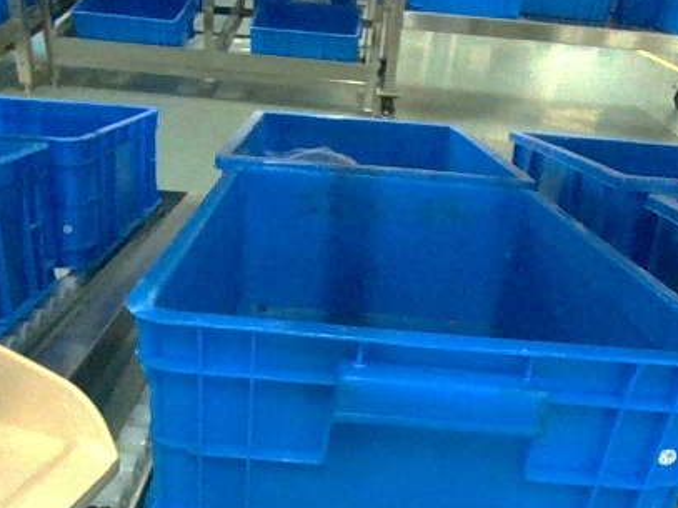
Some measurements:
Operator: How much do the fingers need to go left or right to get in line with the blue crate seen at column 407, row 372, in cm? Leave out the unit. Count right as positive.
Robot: +3.9
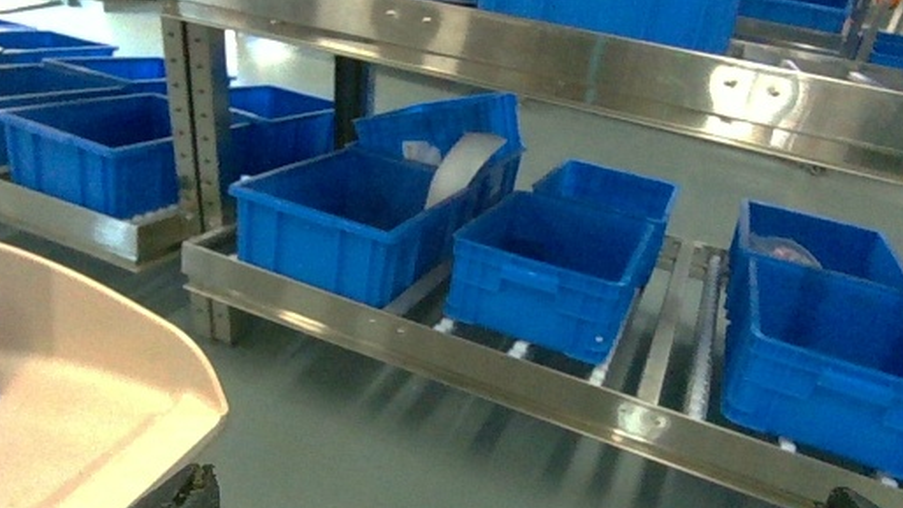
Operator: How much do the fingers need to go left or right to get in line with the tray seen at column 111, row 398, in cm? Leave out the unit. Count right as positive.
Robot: -15.0
